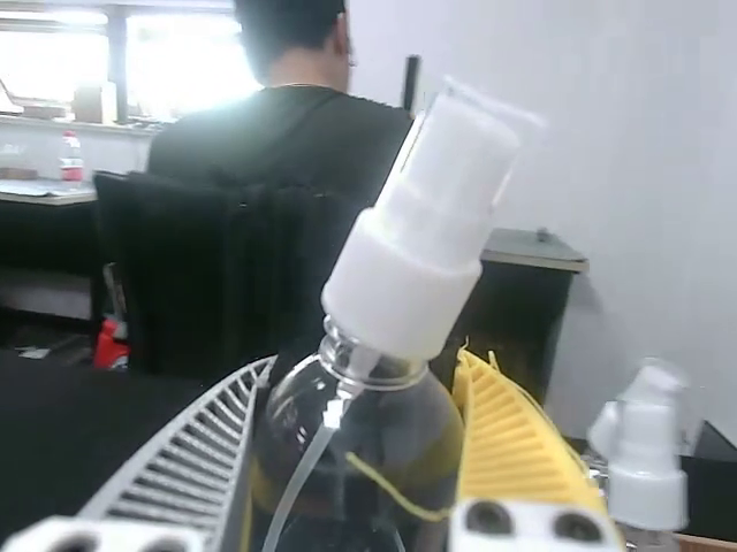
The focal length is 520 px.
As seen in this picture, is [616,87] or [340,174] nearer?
[340,174]

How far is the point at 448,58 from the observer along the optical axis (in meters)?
1.803

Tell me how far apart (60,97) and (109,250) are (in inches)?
82.04

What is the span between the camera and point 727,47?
1.390 m

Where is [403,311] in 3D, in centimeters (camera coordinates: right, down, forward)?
(0.9, 0.8, 9.3)

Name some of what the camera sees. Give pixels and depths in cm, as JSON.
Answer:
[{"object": "capped bottle", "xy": [358, 461], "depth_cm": 9.6}]

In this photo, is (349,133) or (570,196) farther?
(570,196)

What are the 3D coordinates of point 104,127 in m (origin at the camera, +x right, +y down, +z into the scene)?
(-1.058, -0.598, 2.222)

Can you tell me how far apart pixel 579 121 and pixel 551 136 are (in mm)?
93

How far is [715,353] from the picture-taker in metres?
1.420

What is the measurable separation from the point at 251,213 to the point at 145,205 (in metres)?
0.135

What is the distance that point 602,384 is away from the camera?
1.649m

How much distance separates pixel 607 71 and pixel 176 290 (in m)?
1.519

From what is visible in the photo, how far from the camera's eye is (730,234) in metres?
1.382

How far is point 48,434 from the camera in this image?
1.269 ft

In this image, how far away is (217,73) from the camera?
216.2 cm

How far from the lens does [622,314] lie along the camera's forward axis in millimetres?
1596

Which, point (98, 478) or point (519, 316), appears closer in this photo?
point (98, 478)
